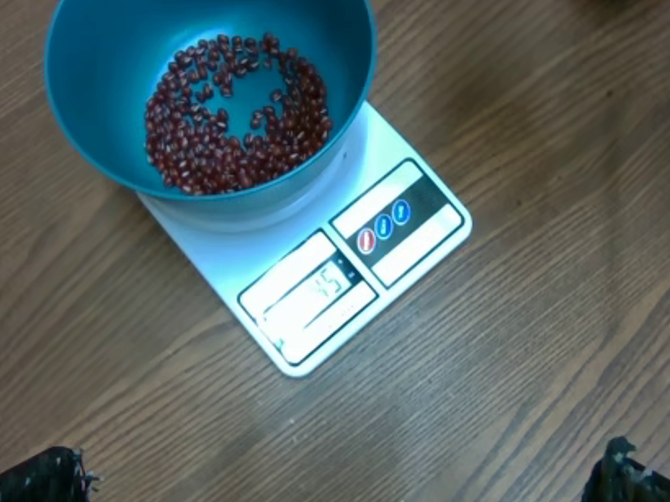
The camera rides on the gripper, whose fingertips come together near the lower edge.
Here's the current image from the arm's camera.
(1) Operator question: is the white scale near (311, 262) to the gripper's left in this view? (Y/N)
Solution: Y
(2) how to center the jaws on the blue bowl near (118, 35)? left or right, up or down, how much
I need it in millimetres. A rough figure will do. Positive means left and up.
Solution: (131, 71)
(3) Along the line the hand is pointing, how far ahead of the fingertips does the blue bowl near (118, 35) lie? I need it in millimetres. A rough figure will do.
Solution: 269
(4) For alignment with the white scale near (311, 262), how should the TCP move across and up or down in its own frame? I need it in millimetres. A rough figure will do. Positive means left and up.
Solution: (20, -55)
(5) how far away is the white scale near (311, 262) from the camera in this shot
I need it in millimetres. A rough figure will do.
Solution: 325
